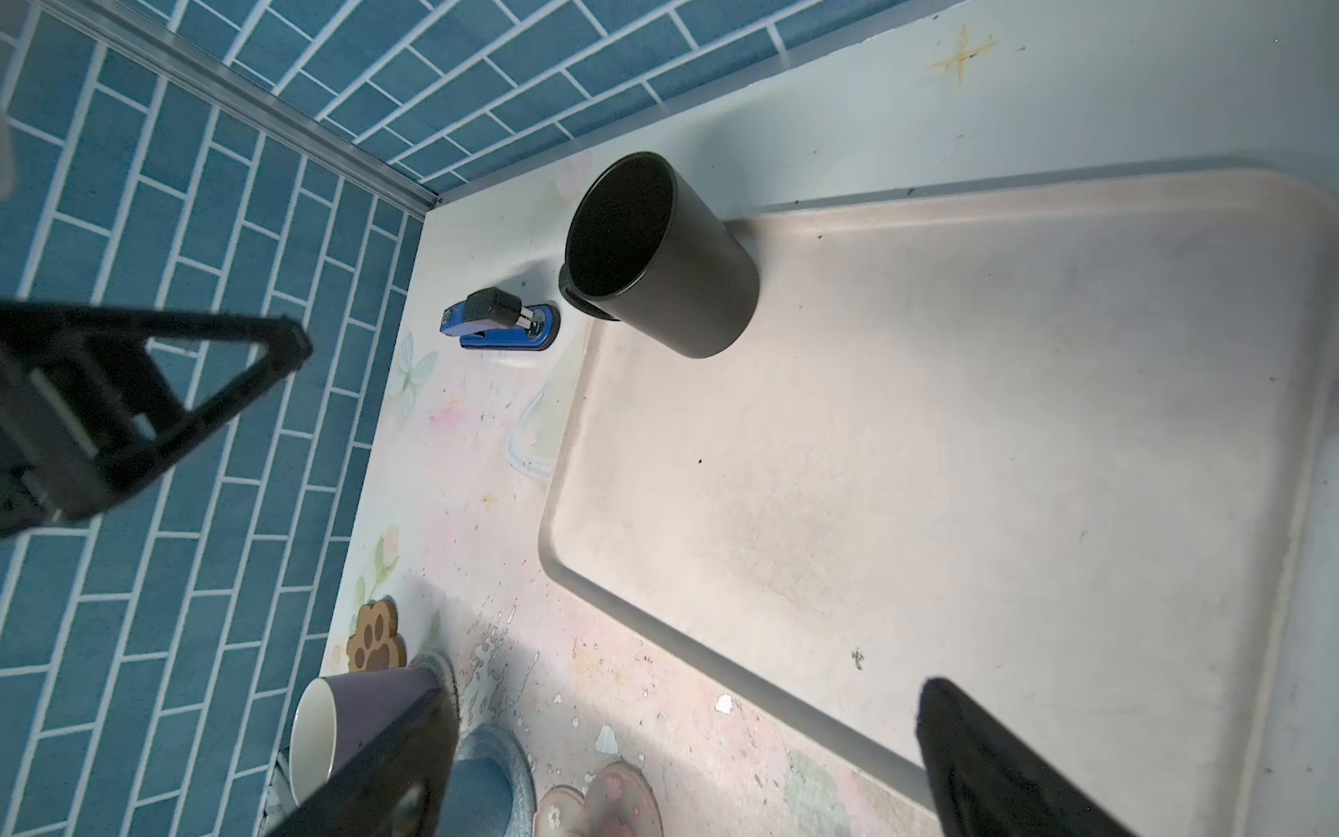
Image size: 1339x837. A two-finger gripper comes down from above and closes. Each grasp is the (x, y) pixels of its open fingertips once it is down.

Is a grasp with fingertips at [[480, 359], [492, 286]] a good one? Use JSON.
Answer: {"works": true}

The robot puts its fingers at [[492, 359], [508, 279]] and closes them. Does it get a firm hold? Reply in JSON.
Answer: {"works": true}

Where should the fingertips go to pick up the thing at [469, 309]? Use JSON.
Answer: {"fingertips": [[487, 352], [512, 285]]}

